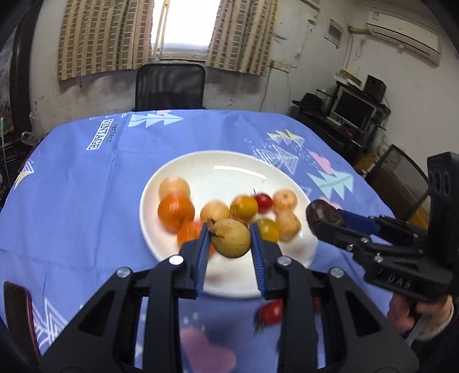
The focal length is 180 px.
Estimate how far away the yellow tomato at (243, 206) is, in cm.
23.1
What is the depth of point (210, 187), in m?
0.286
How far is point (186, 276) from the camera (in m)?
0.069
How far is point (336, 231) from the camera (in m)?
0.113
